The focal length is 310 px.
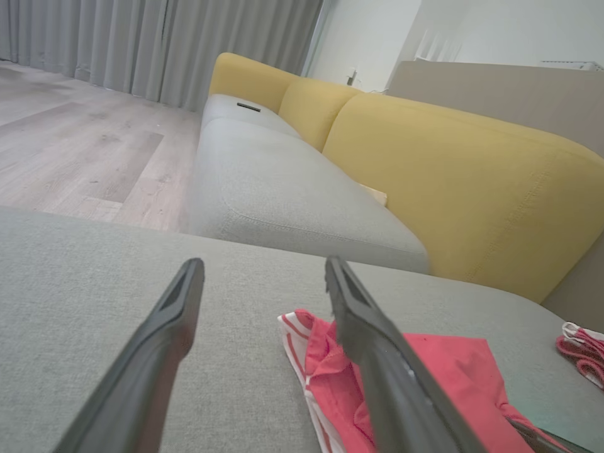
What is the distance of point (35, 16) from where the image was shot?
101.66 inches

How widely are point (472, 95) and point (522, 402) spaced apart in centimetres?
126.8

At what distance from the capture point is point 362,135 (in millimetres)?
1353

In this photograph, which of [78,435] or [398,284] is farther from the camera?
[398,284]

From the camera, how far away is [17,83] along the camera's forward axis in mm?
2073

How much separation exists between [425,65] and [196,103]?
2556 mm

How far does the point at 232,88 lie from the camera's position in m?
2.625

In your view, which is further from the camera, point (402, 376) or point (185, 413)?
point (185, 413)

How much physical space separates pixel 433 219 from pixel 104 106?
103.14 inches

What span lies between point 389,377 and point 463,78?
1.572 m

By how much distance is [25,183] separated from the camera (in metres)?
0.980

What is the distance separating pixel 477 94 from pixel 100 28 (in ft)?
10.980

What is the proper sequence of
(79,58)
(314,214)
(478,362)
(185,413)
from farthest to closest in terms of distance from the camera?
(79,58) → (314,214) → (478,362) → (185,413)

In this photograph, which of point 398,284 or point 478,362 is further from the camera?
point 398,284

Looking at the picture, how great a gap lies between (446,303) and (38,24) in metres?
4.034

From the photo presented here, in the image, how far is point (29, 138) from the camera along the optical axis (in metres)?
1.323

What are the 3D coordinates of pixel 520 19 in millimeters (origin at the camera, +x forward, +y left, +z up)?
(1464, -963, 917)

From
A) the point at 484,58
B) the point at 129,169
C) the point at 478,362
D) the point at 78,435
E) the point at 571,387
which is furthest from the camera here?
the point at 484,58

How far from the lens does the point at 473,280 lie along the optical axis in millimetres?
774

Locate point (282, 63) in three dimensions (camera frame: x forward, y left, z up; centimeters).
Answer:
(341.5, 22.2, 178.3)

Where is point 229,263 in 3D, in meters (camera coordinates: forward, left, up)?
(0.361, 0.086, -0.044)

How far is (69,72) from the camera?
9.386ft

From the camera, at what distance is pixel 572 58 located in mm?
1228
